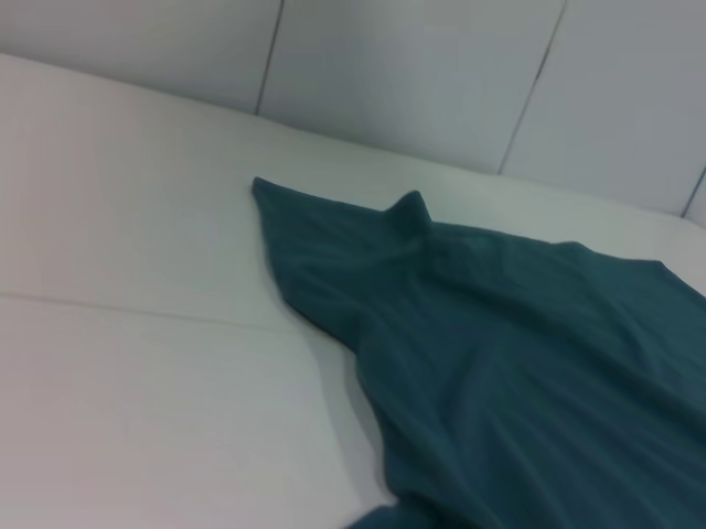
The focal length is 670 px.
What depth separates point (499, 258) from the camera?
0.636 m

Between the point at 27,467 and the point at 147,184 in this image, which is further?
the point at 147,184

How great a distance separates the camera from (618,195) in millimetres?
1121

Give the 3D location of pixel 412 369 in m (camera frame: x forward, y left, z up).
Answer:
(0.390, -0.039, -0.058)

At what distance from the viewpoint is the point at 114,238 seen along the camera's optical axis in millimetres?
446

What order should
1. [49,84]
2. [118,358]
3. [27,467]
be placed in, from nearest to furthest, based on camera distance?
[27,467] < [118,358] < [49,84]

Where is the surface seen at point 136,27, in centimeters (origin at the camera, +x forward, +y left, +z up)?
(85.9, 26.5, 30.8)

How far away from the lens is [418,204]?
0.625m

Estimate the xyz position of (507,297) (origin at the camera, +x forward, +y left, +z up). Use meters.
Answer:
(0.530, -0.128, -0.022)

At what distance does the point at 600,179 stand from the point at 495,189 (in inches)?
9.99

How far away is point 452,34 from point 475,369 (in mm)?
661

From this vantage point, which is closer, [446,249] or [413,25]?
[446,249]

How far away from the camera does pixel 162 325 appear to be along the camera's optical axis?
14.32 inches

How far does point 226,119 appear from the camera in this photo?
862 mm

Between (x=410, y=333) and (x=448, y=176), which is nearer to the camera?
(x=410, y=333)

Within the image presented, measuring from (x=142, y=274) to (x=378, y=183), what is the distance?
1.387ft

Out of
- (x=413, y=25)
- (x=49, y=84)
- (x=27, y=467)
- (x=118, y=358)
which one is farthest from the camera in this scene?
(x=413, y=25)

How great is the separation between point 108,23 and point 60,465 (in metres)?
0.732

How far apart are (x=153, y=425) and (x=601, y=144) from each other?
959mm

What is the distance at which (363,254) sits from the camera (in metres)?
0.549

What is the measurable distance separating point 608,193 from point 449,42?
38.3cm

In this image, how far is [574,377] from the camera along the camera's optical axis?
447 millimetres

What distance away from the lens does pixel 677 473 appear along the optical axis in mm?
367
